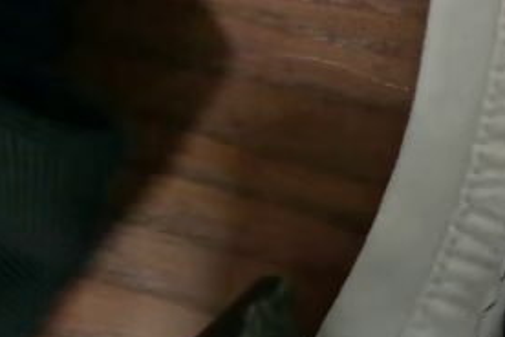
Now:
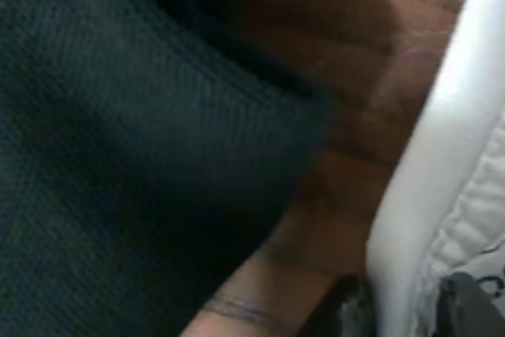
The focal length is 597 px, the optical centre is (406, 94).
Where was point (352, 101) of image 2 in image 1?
[186, 126]
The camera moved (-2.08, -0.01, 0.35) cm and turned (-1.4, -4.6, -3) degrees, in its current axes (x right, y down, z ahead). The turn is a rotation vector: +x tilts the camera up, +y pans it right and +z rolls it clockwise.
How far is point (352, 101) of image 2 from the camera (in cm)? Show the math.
Match in image 1: (186, 126)
Lens distortion: small
Without the rotation = (186, 126) rotated by (1.4, 4.6, 3) degrees = (238, 101)
Disparity in x = 238 - 352 = -114 px
Pixels from centre = 238 - 406 = -168 px
Depth = (focal length * move right - pixels from centre * move ahead) / disparity = (597 * (-2.08) - (-168) * 0.35) / (-114) = (-1241.76 - (-58.8)) / (-114) = -1182.96 / (-114) = 10.4 cm
